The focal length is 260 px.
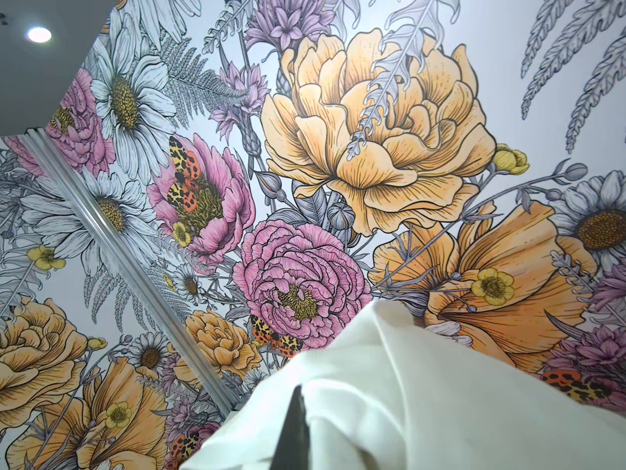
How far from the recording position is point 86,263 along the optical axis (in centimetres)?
70.8

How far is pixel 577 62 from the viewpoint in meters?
0.298

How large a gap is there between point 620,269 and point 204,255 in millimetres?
754

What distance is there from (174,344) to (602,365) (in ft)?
3.278

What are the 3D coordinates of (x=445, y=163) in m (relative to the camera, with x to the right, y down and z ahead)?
(0.190, -0.094, 0.383)

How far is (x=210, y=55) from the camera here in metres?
0.464

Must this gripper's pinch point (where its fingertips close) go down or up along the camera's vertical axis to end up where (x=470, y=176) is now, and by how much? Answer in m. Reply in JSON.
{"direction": "up", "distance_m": 0.132}

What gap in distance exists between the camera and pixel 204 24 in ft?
1.471

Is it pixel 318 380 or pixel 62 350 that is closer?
pixel 318 380

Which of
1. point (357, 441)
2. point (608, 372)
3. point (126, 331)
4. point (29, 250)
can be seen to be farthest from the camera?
point (126, 331)

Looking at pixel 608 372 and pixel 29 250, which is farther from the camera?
pixel 29 250

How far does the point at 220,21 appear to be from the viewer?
1.432 feet

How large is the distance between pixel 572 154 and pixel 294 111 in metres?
0.377

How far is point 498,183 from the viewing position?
367 mm

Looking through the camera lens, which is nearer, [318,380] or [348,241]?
[318,380]

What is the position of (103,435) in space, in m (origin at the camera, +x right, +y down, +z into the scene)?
(-0.521, 0.465, 0.626)

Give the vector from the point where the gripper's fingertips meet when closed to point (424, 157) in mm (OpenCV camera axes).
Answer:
(164, -159, 300)

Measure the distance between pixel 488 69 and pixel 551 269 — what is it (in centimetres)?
27.3

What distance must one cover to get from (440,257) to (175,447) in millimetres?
878

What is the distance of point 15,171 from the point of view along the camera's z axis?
651 millimetres

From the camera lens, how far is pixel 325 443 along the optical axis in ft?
0.209

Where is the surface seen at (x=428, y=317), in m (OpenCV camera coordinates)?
(0.215, 0.144, 0.484)

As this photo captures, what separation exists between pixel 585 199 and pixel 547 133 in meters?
0.094

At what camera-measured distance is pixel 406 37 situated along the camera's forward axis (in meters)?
0.350

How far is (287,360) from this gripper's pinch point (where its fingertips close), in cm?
66.8

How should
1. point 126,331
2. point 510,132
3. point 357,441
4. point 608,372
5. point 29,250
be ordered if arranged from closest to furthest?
point 357,441 < point 510,132 < point 608,372 < point 29,250 < point 126,331

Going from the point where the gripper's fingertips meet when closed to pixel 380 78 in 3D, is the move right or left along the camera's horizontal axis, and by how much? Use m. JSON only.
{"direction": "right", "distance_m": 0.095}
